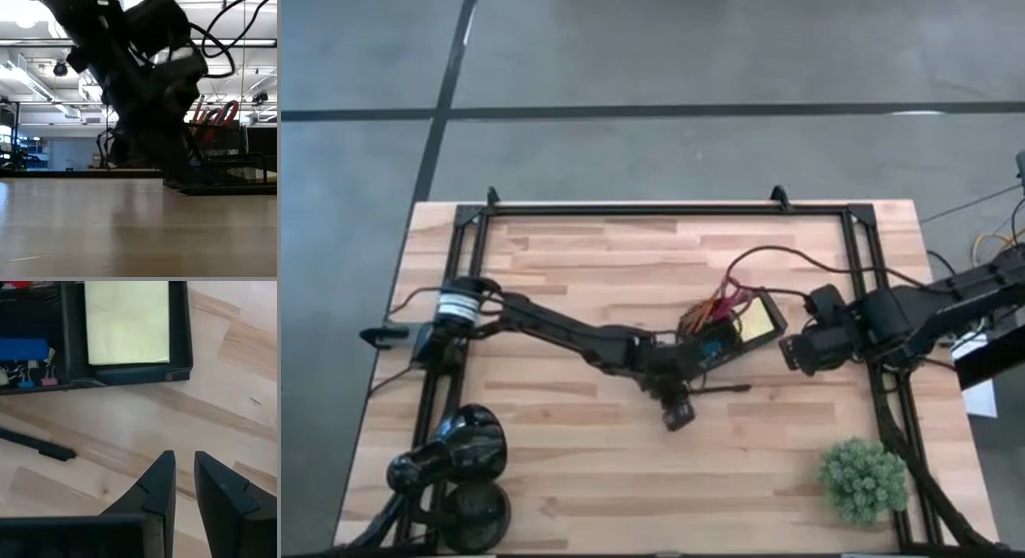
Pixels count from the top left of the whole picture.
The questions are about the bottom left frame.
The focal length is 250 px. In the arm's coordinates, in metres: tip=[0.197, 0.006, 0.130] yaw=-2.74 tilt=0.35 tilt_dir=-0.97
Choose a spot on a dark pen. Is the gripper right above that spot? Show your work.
Dark pen: at (10, 437)
Spot straight below the gripper: (186, 435)
Offset right in the picture ≈ -0.181 m
Offset up in the picture ≈ -0.005 m
Picture right, in the arm's axes = (cos(yaw), sin(yaw)) = (cos(-2.74), sin(-2.74)) = (-0.920, -0.391)
Picture up, in the arm's axes = (-sin(yaw), cos(yaw)) = (0.391, -0.920)
Move = offset right * picture right + offset up * picture up = -0.181 * (-0.920, -0.391) + (-0.005) * (0.391, -0.920) = (0.165, 0.075) m
New position = tip + move = (0.197, 0.006) + (0.165, 0.075) = (0.362, 0.081) m
Distance to move = sqrt(0.165^2 + 0.075^2) = 0.181 m
Lined up (within 0.02 m)? 0.181 >= 0.02, so no
